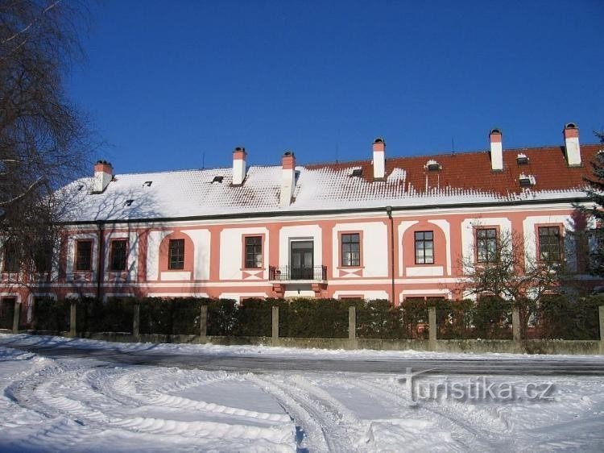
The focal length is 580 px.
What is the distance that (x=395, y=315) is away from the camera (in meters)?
23.2

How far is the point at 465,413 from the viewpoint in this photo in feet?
29.4

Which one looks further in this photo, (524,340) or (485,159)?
(485,159)

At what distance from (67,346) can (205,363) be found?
9287mm

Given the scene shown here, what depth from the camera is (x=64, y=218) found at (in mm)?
17172

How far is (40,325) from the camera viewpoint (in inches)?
1128

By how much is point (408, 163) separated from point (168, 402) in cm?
2597

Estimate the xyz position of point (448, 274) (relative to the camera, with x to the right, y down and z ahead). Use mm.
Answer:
(7152, 2332, 28266)

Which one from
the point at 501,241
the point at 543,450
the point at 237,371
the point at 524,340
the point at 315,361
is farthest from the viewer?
the point at 501,241

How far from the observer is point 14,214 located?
12969mm

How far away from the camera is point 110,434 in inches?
286

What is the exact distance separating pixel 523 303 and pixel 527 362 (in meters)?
4.53

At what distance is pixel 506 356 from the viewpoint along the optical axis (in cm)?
2023

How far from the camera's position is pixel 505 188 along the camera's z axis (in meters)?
29.3

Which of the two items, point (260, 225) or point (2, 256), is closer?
point (2, 256)

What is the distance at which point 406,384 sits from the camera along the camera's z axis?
12312 millimetres

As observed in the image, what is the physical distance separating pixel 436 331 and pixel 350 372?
8754mm

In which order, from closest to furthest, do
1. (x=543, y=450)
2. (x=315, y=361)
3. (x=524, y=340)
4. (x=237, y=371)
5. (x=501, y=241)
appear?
(x=543, y=450) → (x=237, y=371) → (x=315, y=361) → (x=524, y=340) → (x=501, y=241)

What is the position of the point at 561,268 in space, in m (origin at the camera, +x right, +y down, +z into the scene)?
(11.35, 1.81, 25.38)

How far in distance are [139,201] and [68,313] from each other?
9.63 m

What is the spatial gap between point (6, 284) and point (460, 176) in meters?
26.5

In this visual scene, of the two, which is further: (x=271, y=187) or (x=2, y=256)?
(x=271, y=187)

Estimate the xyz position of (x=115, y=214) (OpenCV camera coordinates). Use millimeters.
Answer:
(-10973, -687, 34188)
